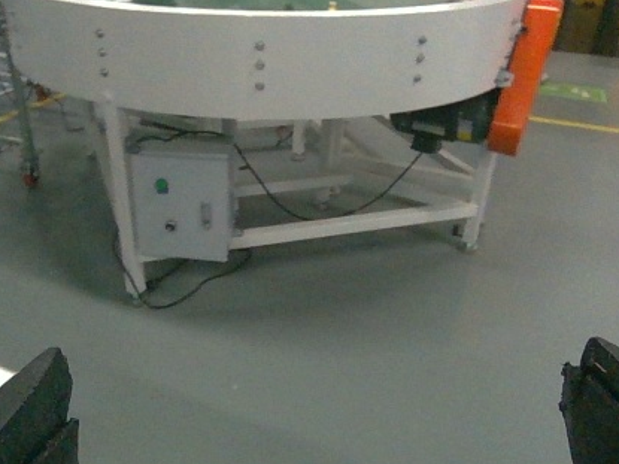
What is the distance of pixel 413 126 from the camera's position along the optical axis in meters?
1.86

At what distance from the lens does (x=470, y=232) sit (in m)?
2.11

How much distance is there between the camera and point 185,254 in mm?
1684

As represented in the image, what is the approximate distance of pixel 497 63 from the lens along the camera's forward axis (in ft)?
5.48

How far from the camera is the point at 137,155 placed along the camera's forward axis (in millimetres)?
1537

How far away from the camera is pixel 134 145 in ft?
5.16

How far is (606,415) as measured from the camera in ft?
0.30

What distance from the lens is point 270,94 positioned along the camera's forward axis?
138.3 cm

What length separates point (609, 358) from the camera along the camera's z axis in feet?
0.34
